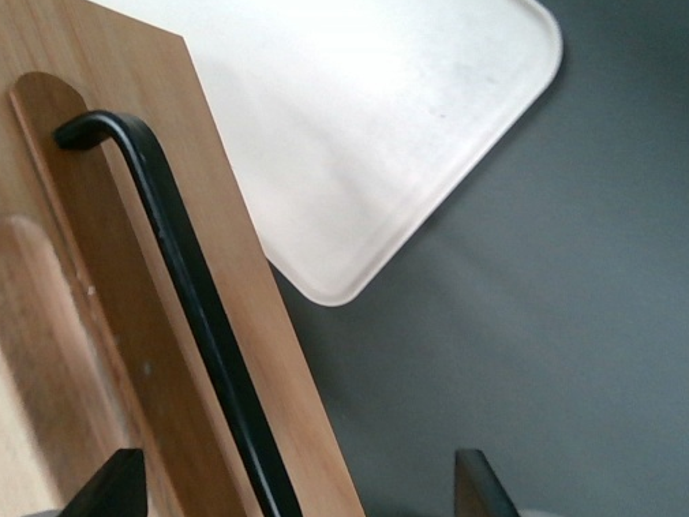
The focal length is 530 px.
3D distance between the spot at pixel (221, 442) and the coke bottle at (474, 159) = not in this picture
pixel of the black handle = (191, 321)
